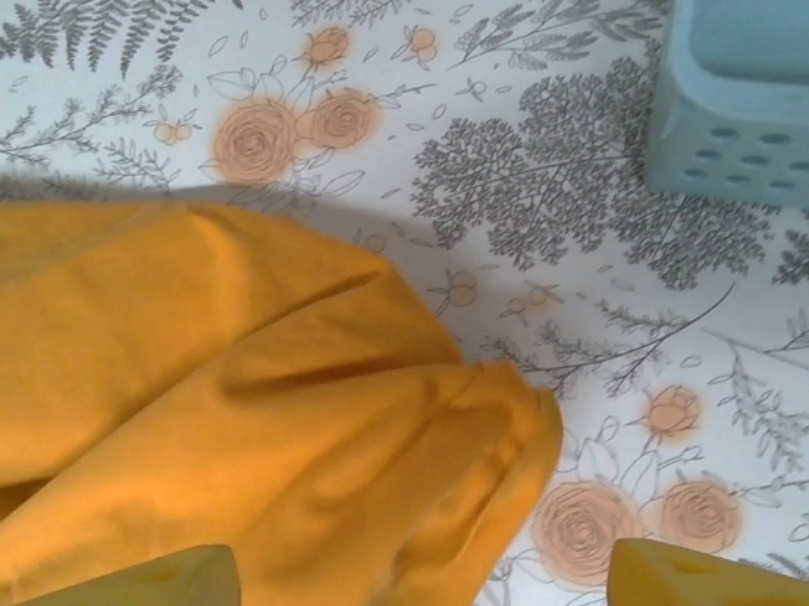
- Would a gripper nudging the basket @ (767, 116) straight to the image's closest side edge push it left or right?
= right
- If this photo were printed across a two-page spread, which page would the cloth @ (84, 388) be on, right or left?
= left
